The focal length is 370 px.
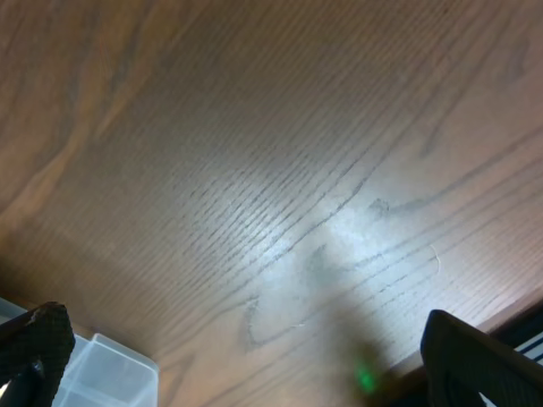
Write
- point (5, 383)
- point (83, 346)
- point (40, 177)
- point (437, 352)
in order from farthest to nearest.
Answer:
point (83, 346) > point (40, 177) > point (437, 352) > point (5, 383)

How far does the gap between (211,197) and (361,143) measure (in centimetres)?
11.2

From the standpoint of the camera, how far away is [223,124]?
24.2 cm

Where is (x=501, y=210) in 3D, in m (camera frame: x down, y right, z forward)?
(0.005, 0.180, 0.302)

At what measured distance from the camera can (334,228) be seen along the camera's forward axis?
0.29m

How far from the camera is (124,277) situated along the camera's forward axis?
28.3 cm

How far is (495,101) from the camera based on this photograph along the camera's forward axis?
0.26 meters

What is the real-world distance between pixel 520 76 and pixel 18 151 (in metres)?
0.34

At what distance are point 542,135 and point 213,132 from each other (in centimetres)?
23.5

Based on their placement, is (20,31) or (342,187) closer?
(20,31)

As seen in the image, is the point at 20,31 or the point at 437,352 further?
the point at 20,31

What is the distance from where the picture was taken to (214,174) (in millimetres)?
256

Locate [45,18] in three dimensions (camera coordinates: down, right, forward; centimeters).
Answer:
(-10.7, -13.0, 20.0)

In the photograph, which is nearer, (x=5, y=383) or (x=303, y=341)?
(x=5, y=383)

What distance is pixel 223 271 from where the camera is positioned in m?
0.29

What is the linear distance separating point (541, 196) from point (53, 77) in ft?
1.19

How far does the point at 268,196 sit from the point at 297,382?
20.5 centimetres

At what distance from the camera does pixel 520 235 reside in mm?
317

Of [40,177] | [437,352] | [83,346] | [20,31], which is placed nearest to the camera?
[437,352]

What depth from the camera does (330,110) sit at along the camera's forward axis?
0.25m

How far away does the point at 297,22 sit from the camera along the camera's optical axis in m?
0.22

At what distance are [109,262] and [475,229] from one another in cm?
29.2

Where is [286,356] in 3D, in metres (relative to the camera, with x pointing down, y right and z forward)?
(0.143, 0.013, 0.345)
